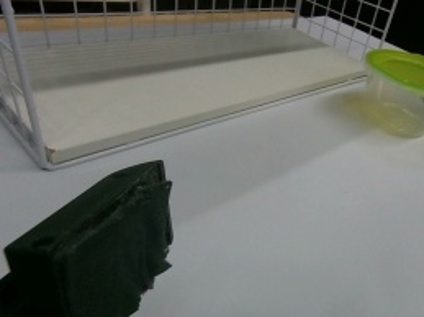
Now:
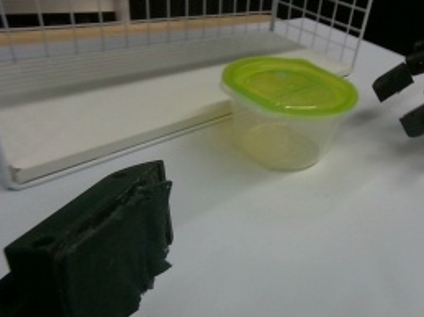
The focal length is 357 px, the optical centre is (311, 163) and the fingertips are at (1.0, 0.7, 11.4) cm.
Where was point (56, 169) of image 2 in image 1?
[88, 152]
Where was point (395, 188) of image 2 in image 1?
[417, 184]
